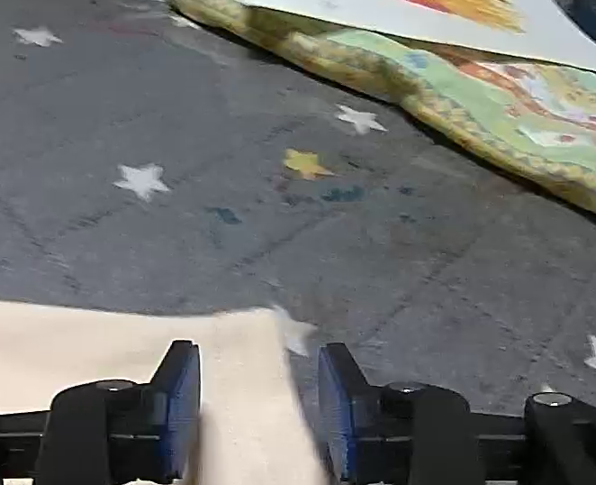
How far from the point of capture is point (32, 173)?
25.8 cm

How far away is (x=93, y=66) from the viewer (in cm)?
33.9

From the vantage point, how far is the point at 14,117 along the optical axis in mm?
288

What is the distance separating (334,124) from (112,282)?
15.6 centimetres

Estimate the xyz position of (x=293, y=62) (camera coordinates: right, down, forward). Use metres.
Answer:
(-0.002, -0.104, 0.380)

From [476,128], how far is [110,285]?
0.657ft

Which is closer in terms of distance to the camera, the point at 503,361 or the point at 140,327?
the point at 140,327

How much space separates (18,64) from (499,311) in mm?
270

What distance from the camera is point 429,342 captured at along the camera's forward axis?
226mm

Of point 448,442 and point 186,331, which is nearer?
point 448,442

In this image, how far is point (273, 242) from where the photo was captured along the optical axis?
252mm

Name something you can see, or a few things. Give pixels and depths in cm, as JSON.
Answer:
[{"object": "folded blanket", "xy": [526, 121], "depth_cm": 33.6}]

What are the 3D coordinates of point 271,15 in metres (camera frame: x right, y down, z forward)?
(-0.014, -0.128, 0.364)

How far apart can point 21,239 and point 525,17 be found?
0.399 metres

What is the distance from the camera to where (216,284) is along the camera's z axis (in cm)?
23.0

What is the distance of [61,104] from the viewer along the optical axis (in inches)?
11.94

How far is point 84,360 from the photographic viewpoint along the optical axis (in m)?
0.178

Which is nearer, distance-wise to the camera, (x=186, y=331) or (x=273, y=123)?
(x=186, y=331)
